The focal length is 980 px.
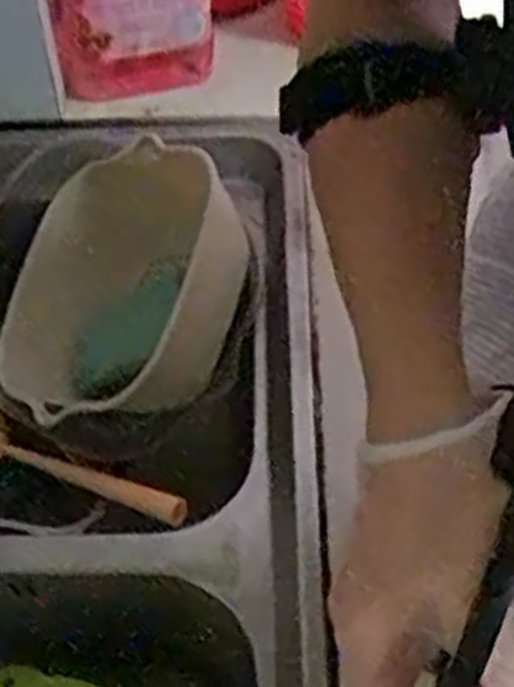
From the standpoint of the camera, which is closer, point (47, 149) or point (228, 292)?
point (228, 292)

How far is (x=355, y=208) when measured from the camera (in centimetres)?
41.7

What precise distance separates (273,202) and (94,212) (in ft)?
0.46

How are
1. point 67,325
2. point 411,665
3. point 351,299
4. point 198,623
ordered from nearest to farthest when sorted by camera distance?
point 411,665 < point 351,299 < point 198,623 < point 67,325

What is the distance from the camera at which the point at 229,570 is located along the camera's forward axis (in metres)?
0.60

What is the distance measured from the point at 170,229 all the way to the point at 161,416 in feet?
0.54

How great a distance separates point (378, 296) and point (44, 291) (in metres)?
0.41

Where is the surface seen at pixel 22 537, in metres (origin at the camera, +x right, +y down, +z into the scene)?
(-0.155, 0.127, 0.626)

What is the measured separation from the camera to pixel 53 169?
0.79 meters

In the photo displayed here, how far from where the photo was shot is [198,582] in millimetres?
598

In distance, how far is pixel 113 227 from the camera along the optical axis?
0.78 m

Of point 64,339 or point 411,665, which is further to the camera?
point 64,339

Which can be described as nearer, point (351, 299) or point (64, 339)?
point (351, 299)

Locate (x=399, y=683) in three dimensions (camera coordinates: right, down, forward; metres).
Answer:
(0.055, 0.130, 0.367)

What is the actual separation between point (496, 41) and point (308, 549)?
29.2 cm

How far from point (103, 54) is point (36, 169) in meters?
0.11

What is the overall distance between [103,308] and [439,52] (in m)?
0.40

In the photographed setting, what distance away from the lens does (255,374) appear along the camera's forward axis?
704 mm

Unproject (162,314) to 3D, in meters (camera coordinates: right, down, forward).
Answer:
(-0.074, -0.022, 0.774)

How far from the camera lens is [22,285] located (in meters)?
0.77

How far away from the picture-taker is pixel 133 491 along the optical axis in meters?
0.66

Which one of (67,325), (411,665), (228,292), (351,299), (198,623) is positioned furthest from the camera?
(67,325)

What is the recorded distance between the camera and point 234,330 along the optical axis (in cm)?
71.2
